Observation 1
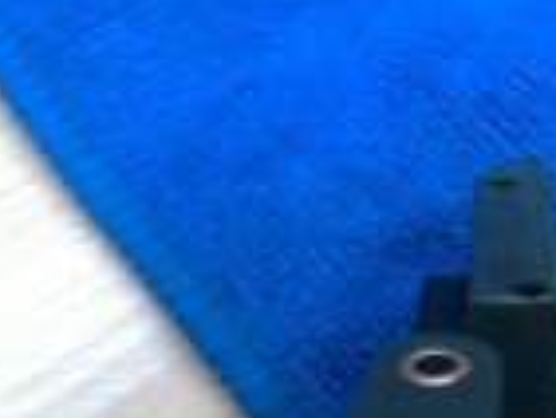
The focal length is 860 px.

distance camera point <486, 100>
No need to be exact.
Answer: 5 inches
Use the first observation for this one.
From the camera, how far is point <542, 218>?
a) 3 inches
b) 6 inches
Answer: a
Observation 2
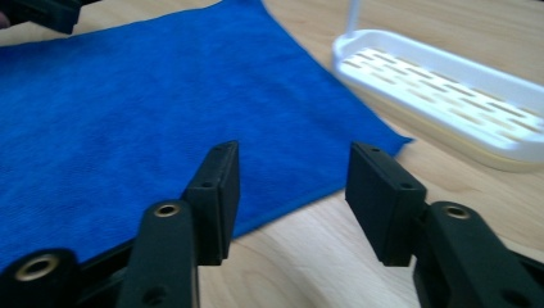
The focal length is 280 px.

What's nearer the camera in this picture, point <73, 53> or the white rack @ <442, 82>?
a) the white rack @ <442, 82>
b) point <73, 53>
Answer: a
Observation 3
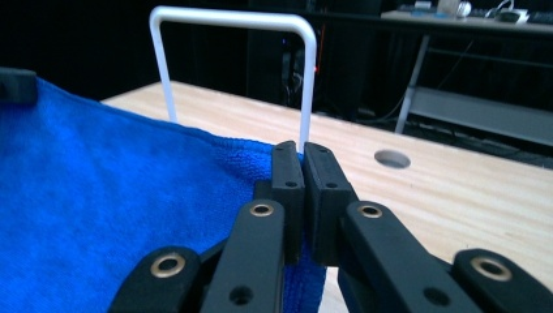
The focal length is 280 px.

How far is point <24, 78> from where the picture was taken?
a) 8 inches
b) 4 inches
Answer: a
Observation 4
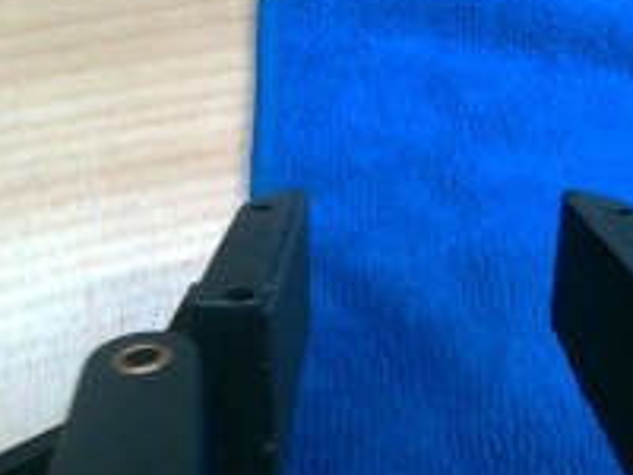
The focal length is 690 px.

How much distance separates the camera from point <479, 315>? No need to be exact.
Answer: 5 inches
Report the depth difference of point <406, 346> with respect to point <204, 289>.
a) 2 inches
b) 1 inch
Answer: a
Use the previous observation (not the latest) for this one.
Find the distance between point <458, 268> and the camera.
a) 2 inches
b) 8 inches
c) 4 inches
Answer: a
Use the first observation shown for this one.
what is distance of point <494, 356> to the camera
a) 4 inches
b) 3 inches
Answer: b
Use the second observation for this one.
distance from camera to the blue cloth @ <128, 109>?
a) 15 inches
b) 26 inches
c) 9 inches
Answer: c
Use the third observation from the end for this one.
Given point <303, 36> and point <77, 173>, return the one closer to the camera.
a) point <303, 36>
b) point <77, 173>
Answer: b
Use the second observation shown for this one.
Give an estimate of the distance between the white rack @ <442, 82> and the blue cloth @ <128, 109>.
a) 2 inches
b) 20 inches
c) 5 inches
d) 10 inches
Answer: d
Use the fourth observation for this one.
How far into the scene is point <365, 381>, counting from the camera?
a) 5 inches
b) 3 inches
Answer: a
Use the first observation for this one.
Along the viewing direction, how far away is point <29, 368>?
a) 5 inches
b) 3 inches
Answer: a
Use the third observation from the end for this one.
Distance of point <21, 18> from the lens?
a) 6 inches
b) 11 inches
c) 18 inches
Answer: b
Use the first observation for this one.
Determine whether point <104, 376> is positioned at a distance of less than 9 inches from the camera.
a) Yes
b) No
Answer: a
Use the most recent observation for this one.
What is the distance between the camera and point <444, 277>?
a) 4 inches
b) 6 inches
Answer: b
